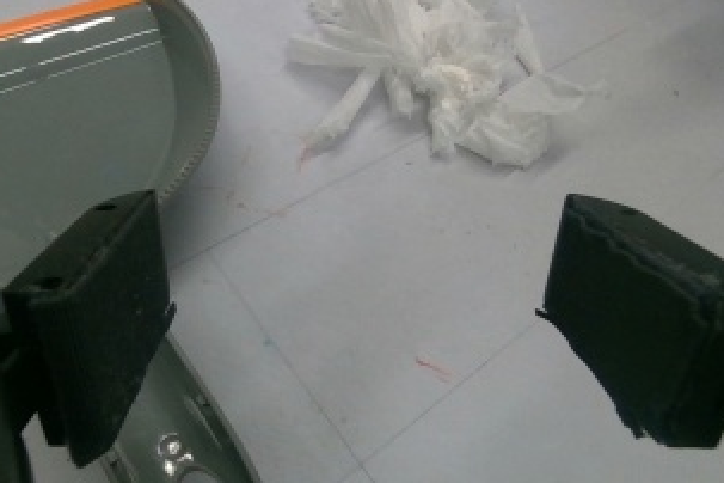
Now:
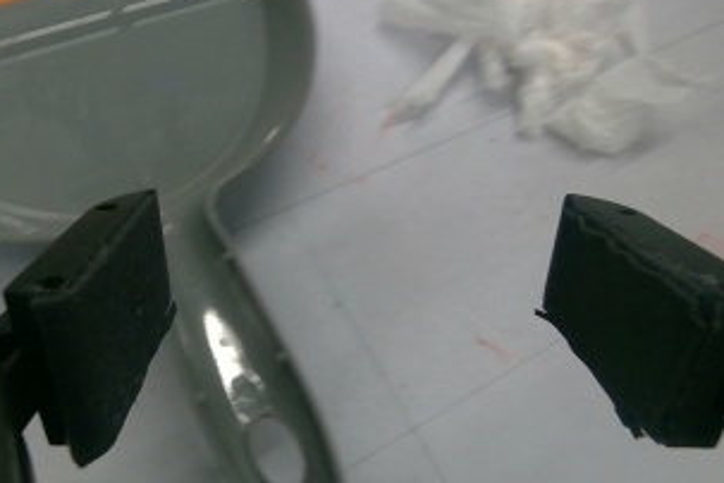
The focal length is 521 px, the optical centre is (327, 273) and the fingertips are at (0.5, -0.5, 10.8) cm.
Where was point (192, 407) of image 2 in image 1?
[108, 471]
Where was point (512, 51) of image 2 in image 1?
[417, 77]
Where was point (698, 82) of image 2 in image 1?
[591, 90]
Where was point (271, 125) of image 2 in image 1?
[183, 160]
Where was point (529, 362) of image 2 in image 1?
[471, 378]
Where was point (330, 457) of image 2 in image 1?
out of view
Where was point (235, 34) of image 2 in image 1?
[142, 81]
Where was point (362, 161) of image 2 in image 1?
[281, 195]
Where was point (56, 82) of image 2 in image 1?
out of view
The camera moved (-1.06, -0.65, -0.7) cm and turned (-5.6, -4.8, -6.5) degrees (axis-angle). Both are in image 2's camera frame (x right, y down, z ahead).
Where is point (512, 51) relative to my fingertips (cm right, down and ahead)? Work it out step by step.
Same point in image 1: (417, 77)
Lens distortion: small
With the camera's turn undone = (417, 77) rotated by (5.6, 4.8, 6.5) degrees = (494, 27)
Disparity in y = 27 - 51 = -24 px
Pixels from centre = 27 - 273 = -246 px
Depth = (focal length * move down - pixels from centre * move ahead) / disparity = (521 * (-0.65) - (-246) * (-0.7)) / (-24) = (-338.65 - 172.2) / (-24) = -510.85 / (-24) = 21.3 cm
Right of the camera = (x - centre x) * depth / focal length = (512 - 327) * 21.3 / 521 = 7.6 cm
Down from the camera = (y - centre y) * depth / focal length = (51 - 273) * 21.3 / 521 = -9.1 cm
Offset = (right, down, depth) - fingertips = (7.6, -9.1, 21.3) - (0.5, -0.5, 10.8) = (7.1, -8.6, 10.5) cm
Between the fingers? no
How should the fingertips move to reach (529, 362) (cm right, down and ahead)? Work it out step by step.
Same point in image 1: (471, 378)
Lens distortion: small
With the camera's turn undone = (471, 378) rotated by (5.6, 4.8, 6.5) degrees = (506, 346)
Disparity in x = 506 - 529 = -23 px
Pixels from centre = 506 - 327 = 179 px
Depth = (focal length * move right - pixels from centre * move ahead) / disparity = (521 * (-1.06) - 179 * (-0.7)) / (-23) = (-552.26 - (-125.3)) / (-23) = -426.96 / (-23) = 18.6 cm
Right of the camera = (x - centre x) * depth / focal length = (529 - 327) * 18.6 / 521 = 7.2 cm
Down from the camera = (y - centre y) * depth / focal length = (362 - 273) * 18.6 / 521 = 3.2 cm
Offset = (right, down, depth) - fingertips = (7.2, 3.2, 18.6) - (0.5, -0.5, 10.8) = (6.7, 3.7, 7.8) cm
Between the fingers? no
